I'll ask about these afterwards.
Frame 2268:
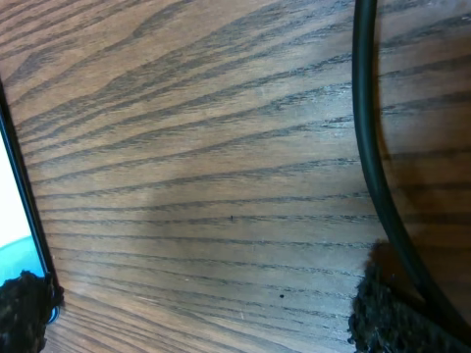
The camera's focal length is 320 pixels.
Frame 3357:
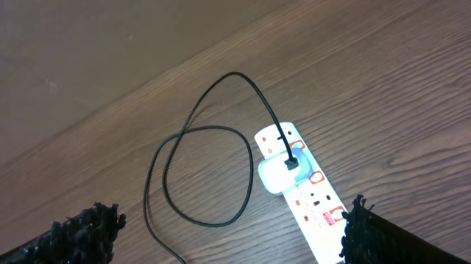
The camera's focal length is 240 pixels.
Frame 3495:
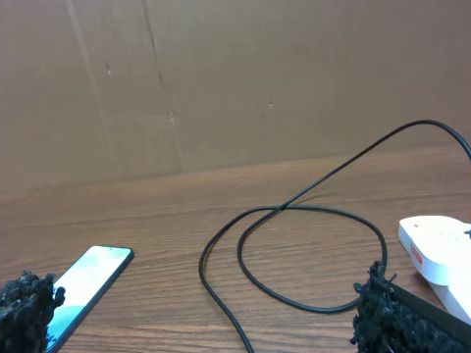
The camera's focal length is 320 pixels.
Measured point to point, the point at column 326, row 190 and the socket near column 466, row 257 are 24.6 cm apart.
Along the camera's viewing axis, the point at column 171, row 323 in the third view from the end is 14.5 cm out.
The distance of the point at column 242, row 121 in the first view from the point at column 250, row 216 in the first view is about 3.3 cm.
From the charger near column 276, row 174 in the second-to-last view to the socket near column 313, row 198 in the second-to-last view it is 6.1 cm.
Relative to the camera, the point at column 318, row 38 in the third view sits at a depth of 54.7 cm.
